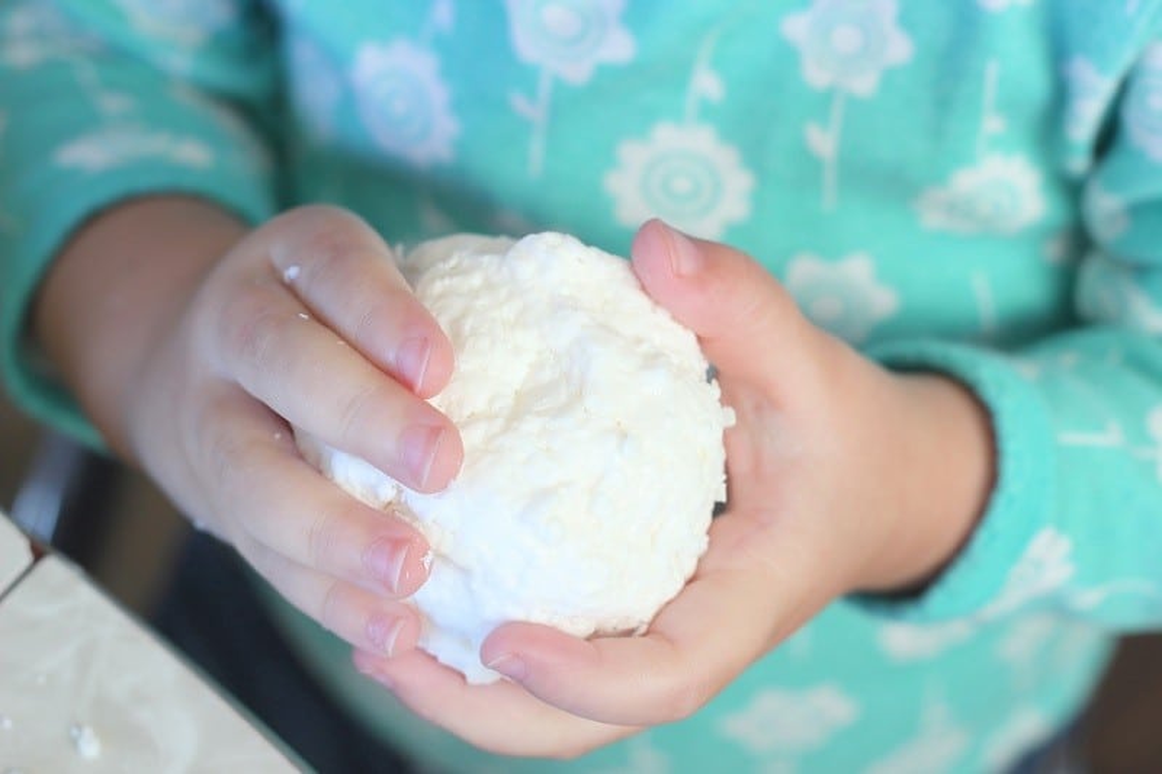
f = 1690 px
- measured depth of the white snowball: 0.270 m
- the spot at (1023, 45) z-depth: 0.342 m
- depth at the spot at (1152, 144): 0.334 m
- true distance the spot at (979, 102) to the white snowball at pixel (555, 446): 0.135 m
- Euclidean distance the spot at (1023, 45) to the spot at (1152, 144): 0.033 m
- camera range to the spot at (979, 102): 0.349 m
